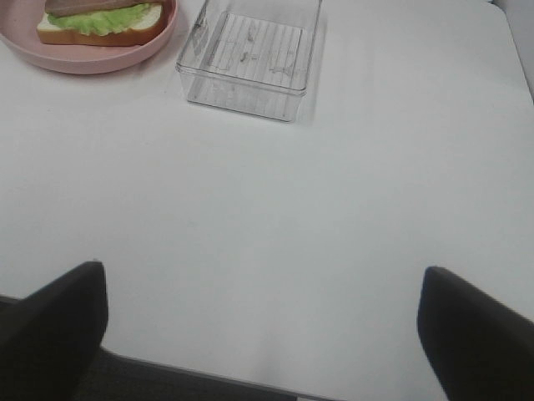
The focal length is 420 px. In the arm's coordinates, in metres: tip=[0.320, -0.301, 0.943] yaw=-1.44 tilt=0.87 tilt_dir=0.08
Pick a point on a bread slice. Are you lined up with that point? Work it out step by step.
Bread slice: at (142, 32)
Spot straight below the gripper: (242, 368)
Error right in the image ≈ -0.121 m
Error up in the image ≈ 0.347 m
Image right, in the arm's axes = (cos(yaw), sin(yaw)) = (cos(-1.44), sin(-1.44)) = (0.130, -0.991)
Image up, in the arm's axes = (-sin(yaw), cos(yaw)) = (0.991, 0.130)
Move = error right × image right + error up × image up = -0.121 × (0.130, -0.991) + 0.347 × (0.991, 0.130) = (0.328, 0.165) m
Goal = tip + move = (0.320, -0.301) + (0.328, 0.165) = (0.648, -0.136) m
Distance to move = √(0.328² + 0.165²) = 0.367 m
Lined up (within 0.02 m)? 0.367 ≥ 0.02, so no
